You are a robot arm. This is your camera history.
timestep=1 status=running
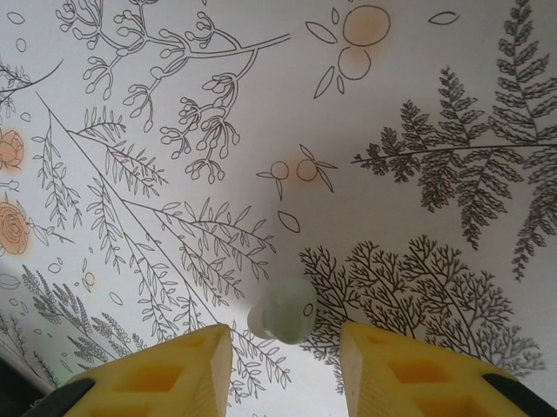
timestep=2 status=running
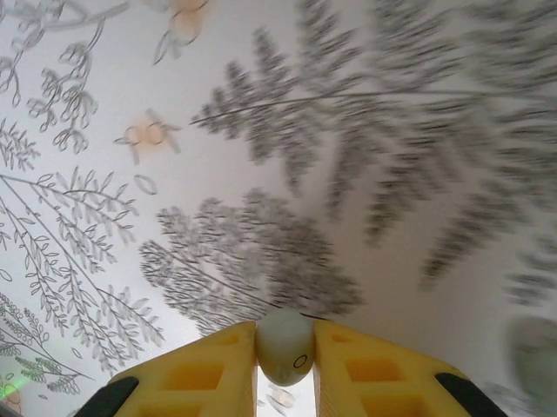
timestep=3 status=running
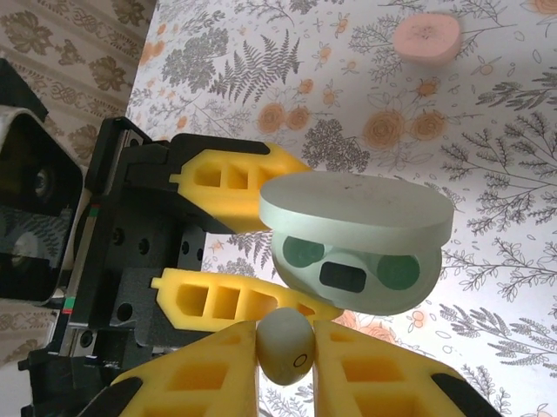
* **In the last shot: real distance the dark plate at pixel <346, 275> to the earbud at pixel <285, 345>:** 0.04 m
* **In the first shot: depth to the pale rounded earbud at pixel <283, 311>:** 0.10 m
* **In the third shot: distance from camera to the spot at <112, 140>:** 0.15 m
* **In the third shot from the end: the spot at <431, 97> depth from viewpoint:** 0.09 m
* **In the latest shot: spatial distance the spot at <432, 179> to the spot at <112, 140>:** 0.26 m
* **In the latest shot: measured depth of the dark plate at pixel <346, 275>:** 0.12 m
